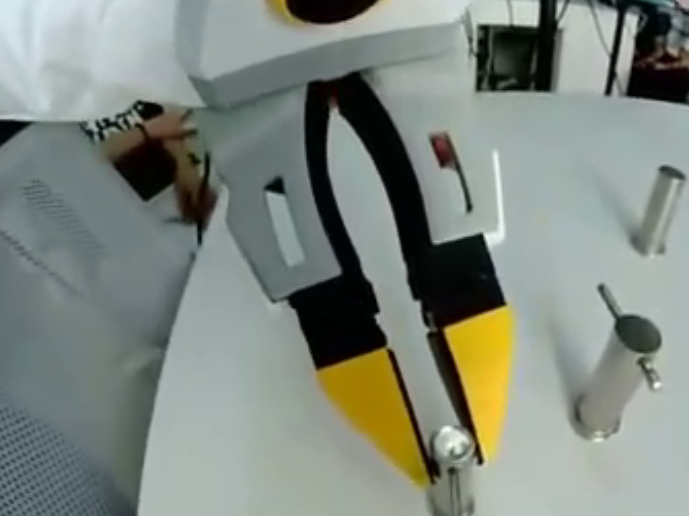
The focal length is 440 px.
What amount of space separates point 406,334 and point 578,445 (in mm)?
107

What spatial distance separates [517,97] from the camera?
500mm

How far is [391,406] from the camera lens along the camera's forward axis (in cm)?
11.3

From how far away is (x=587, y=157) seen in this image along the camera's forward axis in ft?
1.19

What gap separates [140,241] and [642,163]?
0.44 m

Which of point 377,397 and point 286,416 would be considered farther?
point 286,416

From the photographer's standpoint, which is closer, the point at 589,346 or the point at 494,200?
the point at 494,200

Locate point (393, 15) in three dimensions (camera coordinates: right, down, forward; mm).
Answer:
(9, -62, 98)

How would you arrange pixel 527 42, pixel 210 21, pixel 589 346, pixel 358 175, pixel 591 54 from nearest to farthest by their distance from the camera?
pixel 210 21 → pixel 589 346 → pixel 358 175 → pixel 591 54 → pixel 527 42

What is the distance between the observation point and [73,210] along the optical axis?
25.2 cm

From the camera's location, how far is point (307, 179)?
0.398 ft

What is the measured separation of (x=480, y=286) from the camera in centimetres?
11.7

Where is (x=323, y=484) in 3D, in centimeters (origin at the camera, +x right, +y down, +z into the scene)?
(-1.2, 9.7, 17.2)

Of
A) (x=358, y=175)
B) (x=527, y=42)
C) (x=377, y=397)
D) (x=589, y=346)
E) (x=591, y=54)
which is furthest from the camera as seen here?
(x=527, y=42)

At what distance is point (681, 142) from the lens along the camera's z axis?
38.7 centimetres

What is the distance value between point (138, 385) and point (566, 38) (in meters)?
2.15

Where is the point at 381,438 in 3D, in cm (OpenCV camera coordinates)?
(0.9, 5.0, 11.3)

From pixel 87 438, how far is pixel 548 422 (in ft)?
0.83

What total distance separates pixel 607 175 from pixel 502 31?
2440 mm

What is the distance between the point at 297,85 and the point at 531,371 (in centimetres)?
16.9

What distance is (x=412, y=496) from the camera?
160 millimetres

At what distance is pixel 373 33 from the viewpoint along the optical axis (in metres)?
0.10

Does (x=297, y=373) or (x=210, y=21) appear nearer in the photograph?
(x=210, y=21)
